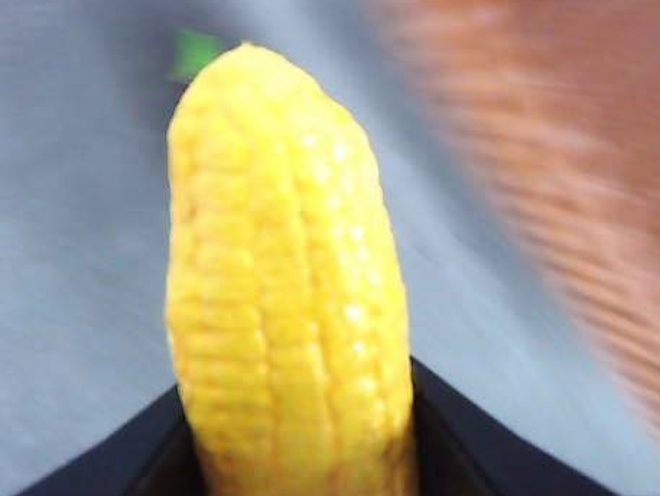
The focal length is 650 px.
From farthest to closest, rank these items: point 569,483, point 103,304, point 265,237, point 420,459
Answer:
point 103,304, point 420,459, point 265,237, point 569,483

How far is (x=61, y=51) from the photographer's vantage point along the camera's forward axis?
1.362ft

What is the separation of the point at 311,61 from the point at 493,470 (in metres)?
0.35

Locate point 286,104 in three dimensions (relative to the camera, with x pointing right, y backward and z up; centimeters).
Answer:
(-0.8, -11.7, 2.6)

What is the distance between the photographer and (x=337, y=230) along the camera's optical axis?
4.58 inches

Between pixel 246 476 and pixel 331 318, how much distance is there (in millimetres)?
37

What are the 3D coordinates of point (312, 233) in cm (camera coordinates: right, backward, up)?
(-0.3, -11.5, 0.3)

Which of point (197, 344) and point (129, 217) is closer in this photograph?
point (197, 344)

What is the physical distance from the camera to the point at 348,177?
11.8 centimetres

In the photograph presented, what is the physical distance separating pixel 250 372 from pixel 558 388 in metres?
0.33

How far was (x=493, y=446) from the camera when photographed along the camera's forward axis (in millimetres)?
117

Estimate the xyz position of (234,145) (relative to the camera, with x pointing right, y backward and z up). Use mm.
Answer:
(-17, -114, 18)

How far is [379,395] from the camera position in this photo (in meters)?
0.12

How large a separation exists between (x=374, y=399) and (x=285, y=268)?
0.03 meters

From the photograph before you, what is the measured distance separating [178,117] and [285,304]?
0.04 meters

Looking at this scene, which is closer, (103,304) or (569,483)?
(569,483)

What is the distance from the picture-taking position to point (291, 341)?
118mm

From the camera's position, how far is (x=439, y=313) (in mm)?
408

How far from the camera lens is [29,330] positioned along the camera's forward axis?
384mm

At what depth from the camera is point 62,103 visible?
16.11 inches

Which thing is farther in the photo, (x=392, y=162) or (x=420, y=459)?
(x=392, y=162)

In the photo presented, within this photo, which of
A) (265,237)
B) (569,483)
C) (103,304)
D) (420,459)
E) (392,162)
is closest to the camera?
(569,483)

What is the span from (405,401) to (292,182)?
0.164 ft
